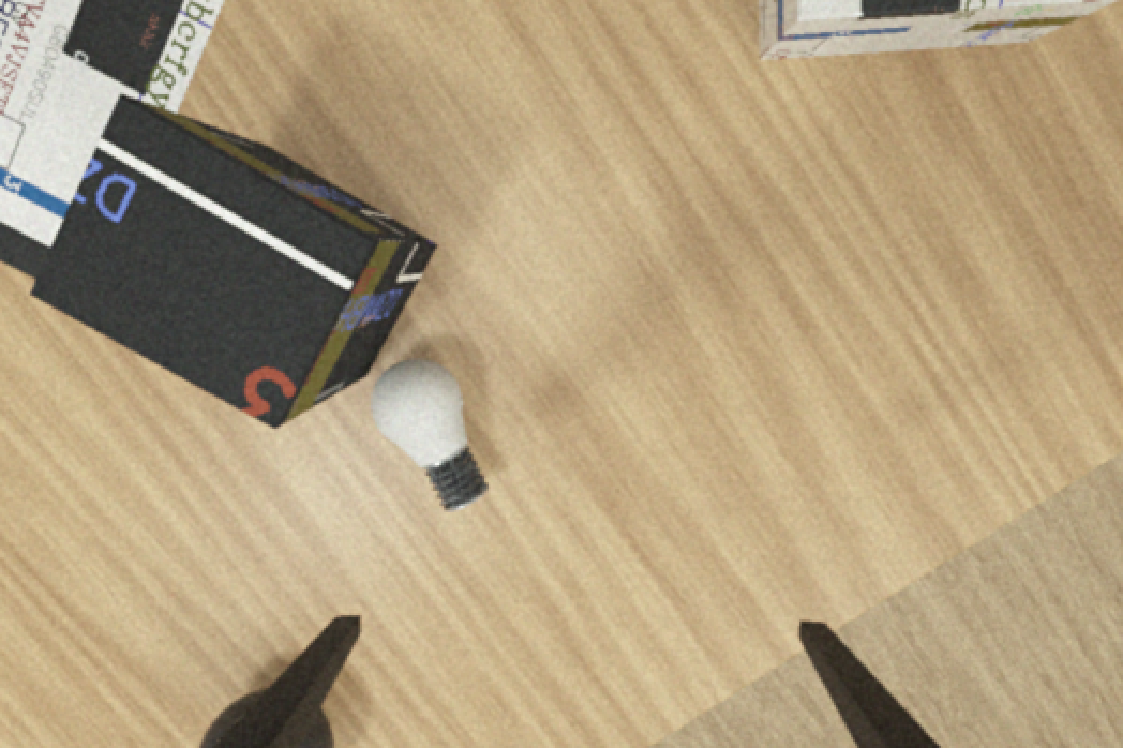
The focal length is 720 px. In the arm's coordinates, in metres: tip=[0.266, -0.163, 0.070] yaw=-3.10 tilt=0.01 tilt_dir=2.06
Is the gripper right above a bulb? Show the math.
Bulb: pixel (429, 427)
Going straight down, the gripper lands at: (577, 499)
Error right in the picture ≈ -0.045 m
Error up in the picture ≈ 0.031 m
Picture right, in the arm's axes = (cos(yaw), sin(yaw)) = (cos(-3.10), sin(-3.10)) = (-0.999, -0.042)
Picture up, in the arm's axes = (-sin(yaw), cos(yaw)) = (0.042, -0.999)
Move = error right × picture right + error up × picture up = -0.045 × (-0.999, -0.042) + 0.031 × (0.042, -0.999) = (0.046, -0.029) m
Target = tip + move = (0.266, -0.163) + (0.046, -0.029) = (0.312, -0.192) m
Length of the move = √(0.046² + (-0.029)²) = 0.054 m
Lined up (within 0.02 m)? 0.054 ≥ 0.02, so no
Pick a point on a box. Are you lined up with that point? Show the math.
Box: pixel (228, 264)
Going straight down, the gripper lands at: (577, 499)
Error right in the picture ≈ -0.078 m
Error up in the picture ≈ 0.079 m
Picture right, in the arm's axes = (cos(yaw), sin(yaw)) = (cos(-3.10), sin(-3.10)) = (-0.999, -0.042)
Picture up, in the arm's axes = (-sin(yaw), cos(yaw)) = (0.042, -0.999)
Move = error right × picture right + error up × picture up = -0.078 × (-0.999, -0.042) + 0.079 × (0.042, -0.999) = (0.081, -0.076) m
Target = tip + move = (0.266, -0.163) + (0.081, -0.076) = (0.347, -0.239) m
Length of the move = √(0.081² + (-0.076)²) = 0.111 m
Lined up (within 0.02 m)? 0.111 ≥ 0.02, so no
